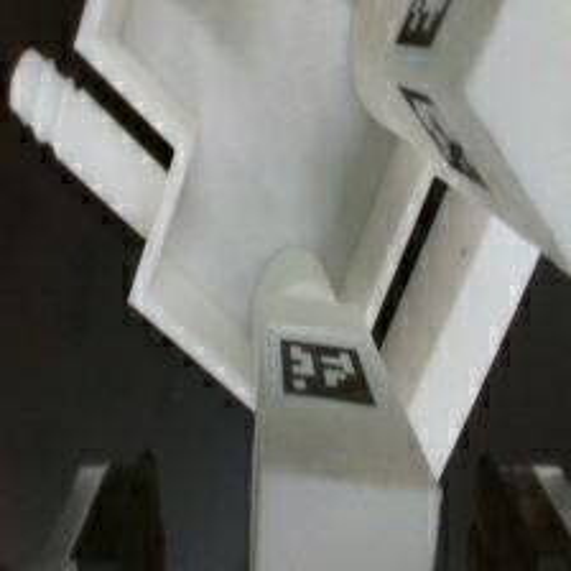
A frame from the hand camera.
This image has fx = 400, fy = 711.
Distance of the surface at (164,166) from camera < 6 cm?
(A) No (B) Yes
(A) No
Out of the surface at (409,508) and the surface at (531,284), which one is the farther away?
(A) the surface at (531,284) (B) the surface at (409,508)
(A) the surface at (531,284)
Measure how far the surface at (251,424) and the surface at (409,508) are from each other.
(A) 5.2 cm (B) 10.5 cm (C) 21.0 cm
(B) 10.5 cm
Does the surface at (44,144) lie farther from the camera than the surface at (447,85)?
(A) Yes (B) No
(A) Yes
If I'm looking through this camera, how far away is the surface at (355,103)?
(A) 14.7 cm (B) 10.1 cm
(A) 14.7 cm
